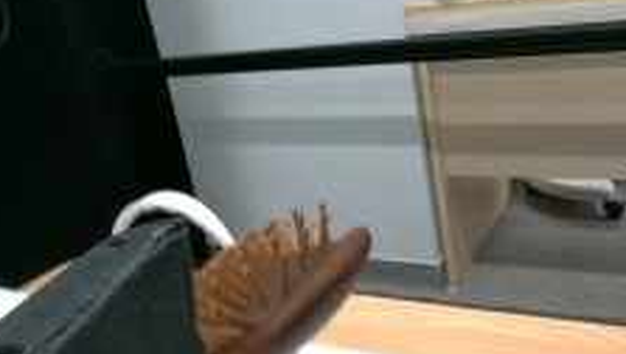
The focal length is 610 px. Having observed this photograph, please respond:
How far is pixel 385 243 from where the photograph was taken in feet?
5.380

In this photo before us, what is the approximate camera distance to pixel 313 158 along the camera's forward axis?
1653 mm

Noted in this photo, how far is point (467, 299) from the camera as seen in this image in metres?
1.540

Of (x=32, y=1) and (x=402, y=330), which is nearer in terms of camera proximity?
(x=402, y=330)

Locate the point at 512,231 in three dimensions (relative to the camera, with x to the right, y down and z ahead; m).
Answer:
(0.618, 0.169, 1.817)

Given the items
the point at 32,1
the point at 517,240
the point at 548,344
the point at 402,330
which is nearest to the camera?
the point at 548,344

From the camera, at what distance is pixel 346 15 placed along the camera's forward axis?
56.71 inches

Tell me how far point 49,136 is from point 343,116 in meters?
0.717

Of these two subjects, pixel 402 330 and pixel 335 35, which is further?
pixel 335 35

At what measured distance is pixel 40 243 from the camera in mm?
1626

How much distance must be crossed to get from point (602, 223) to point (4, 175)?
5.245 ft

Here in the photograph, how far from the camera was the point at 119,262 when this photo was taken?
85 mm

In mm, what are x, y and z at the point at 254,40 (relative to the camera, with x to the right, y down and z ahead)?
(-140, -342, 1600)

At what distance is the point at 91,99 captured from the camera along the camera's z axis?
1.536 meters

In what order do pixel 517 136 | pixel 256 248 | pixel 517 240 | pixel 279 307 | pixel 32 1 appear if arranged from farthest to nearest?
pixel 517 240
pixel 32 1
pixel 517 136
pixel 256 248
pixel 279 307

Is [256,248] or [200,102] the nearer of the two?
[256,248]

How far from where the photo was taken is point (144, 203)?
1.020ft

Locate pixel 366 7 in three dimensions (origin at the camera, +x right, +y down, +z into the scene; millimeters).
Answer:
(127, -387, 1408)

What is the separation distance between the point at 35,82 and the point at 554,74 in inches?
47.39

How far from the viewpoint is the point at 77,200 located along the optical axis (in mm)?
1680

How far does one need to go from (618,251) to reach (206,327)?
64.54 inches

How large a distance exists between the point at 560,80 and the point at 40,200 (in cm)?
126.7

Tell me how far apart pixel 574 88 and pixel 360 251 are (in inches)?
46.47
